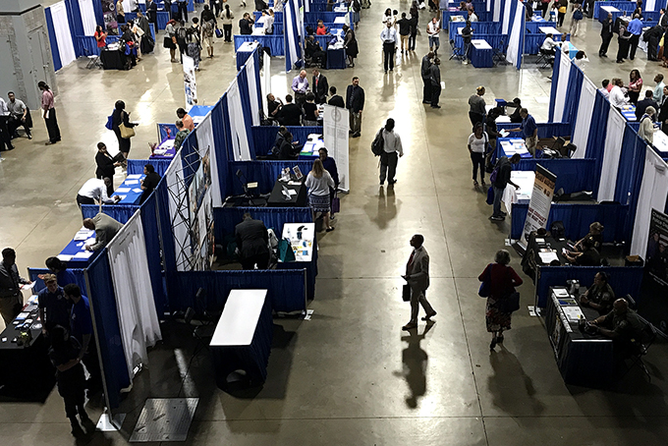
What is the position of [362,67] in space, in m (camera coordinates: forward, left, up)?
(25.24, -1.01, 5.28)

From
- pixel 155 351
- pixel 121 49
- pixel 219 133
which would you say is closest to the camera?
pixel 155 351

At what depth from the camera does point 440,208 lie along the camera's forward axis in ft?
46.2

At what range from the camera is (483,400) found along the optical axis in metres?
8.69

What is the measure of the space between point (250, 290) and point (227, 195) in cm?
458

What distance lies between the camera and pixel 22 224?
14.0 m

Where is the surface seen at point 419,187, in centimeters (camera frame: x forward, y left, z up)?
(1516, -178, 74)

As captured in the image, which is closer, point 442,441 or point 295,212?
point 442,441

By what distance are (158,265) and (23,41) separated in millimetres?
12905

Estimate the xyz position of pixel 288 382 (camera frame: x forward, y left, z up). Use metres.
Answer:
(9.17, 0.56, -1.99)

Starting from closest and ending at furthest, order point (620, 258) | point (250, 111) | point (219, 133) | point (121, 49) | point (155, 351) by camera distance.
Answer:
point (155, 351)
point (620, 258)
point (219, 133)
point (250, 111)
point (121, 49)

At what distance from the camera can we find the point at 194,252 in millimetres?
11042

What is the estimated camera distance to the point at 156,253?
33.3 ft

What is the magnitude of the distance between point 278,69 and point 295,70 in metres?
0.54

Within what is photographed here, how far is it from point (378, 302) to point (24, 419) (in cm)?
491

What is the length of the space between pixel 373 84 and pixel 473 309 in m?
13.5

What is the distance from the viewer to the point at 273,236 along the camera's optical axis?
1164cm

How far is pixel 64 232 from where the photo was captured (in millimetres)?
13535

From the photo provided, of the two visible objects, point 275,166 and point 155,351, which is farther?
point 275,166

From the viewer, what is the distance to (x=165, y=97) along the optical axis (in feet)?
72.5

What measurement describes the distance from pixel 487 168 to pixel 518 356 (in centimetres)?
663

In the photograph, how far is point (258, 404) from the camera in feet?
28.8

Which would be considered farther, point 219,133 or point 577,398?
point 219,133
